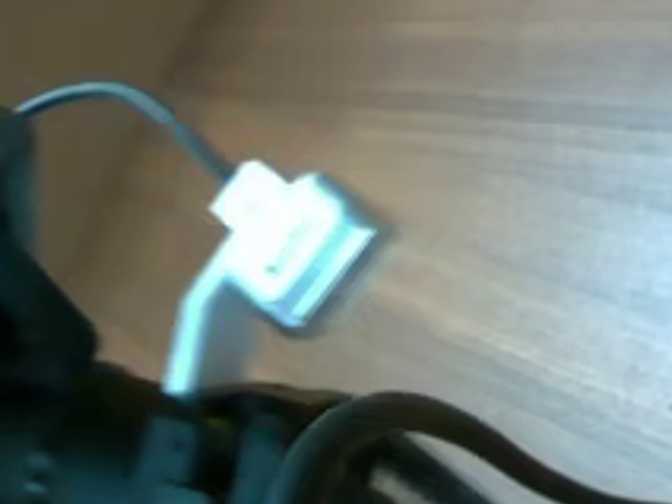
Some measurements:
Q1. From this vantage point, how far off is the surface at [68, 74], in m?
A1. Approx. 0.944 m

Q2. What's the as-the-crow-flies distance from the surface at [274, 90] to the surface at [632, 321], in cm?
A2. Approx. 41.8 cm

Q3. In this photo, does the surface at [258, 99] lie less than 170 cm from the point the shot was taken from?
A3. Yep

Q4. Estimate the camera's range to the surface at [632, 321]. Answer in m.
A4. Approx. 0.514 m

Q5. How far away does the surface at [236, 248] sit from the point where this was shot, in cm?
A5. Approx. 28.0 cm

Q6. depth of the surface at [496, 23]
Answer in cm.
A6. Approx. 67.4 cm

